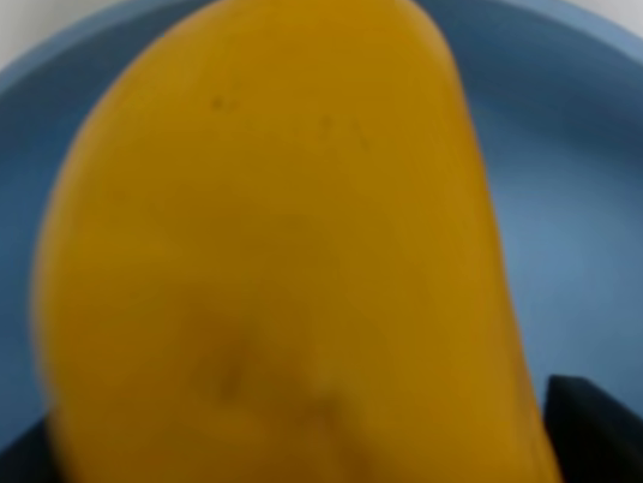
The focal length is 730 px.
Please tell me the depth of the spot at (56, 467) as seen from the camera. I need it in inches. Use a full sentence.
From the lens, the spot at (56, 467) is about 3.6 in away.

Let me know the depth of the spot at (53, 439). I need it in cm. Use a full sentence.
Measured from the camera, the spot at (53, 439) is 9.5 cm away.

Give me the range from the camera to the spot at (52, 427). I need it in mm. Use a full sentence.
From the lens, the spot at (52, 427) is about 98 mm away.

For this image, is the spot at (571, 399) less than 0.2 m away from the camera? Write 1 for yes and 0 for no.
1

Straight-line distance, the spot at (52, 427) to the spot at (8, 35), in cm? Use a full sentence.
The estimated distance from the spot at (8, 35) to the spot at (52, 427) is 14.5 cm.

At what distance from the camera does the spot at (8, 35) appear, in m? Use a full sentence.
Seen from the camera, the spot at (8, 35) lies at a depth of 0.205 m.

